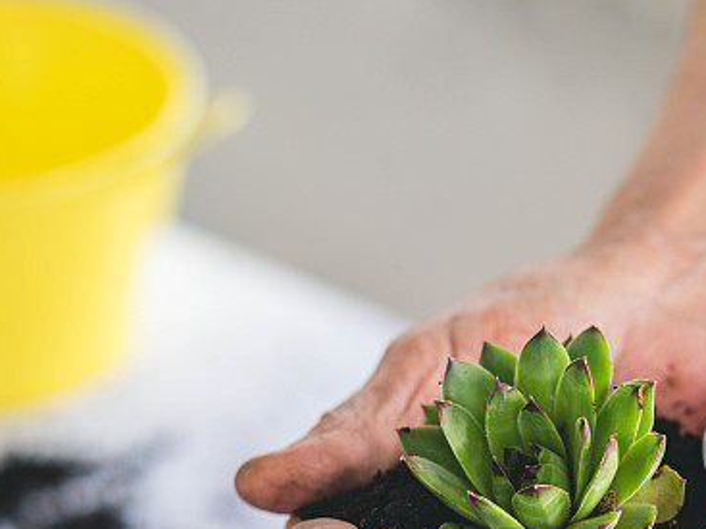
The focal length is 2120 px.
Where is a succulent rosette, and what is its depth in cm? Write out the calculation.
Location: (545, 458)
Edges: (429, 404), (672, 516)
Apparent size = √((672 − 429)² + (516 − 404)²) = 268 px
Real size ≈ 6.5 cm
Depth = focal length × real size ÷ apparent size = 2120 × 6.5 ÷ 268 = 51.4 cm
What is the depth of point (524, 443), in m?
0.523
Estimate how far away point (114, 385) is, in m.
0.827
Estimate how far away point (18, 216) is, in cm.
74.2
